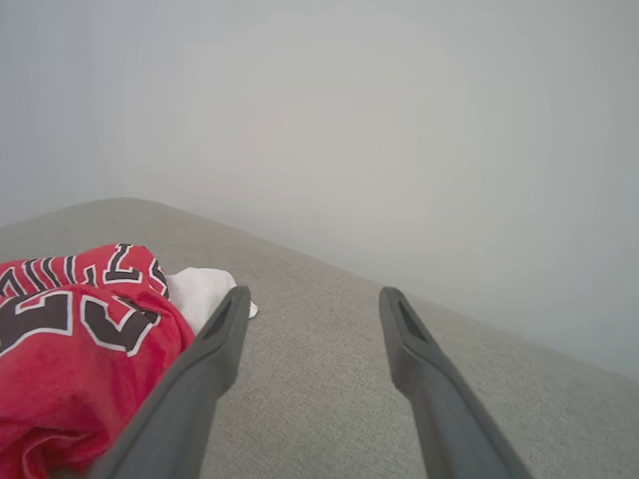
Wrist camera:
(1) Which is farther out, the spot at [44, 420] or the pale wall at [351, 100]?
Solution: the pale wall at [351, 100]
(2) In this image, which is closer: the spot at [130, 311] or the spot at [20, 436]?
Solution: the spot at [20, 436]
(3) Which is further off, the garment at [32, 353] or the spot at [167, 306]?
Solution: the spot at [167, 306]
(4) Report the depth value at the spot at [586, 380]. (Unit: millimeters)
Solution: approx. 313 mm
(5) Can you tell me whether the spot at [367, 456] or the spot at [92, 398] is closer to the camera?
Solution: the spot at [92, 398]
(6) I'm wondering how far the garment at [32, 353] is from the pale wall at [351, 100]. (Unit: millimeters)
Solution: approx. 481 mm
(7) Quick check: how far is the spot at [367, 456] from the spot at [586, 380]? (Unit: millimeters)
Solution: approx. 242 mm
